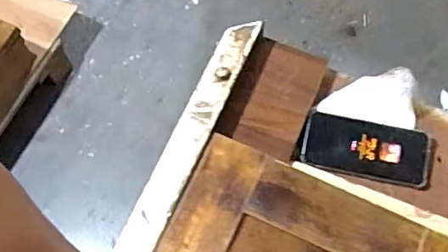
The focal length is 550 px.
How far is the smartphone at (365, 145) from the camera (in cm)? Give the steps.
Opposite edges: (302, 136), (430, 162)
Real span across the view ≈ 17.6 cm
Span in the image = sqrt((430 - 302)^2 + (162 - 136)^2) = 131 px
Depth = focal length * real span / span in the image = 550 * 17.6 / 131 = 73.9 cm
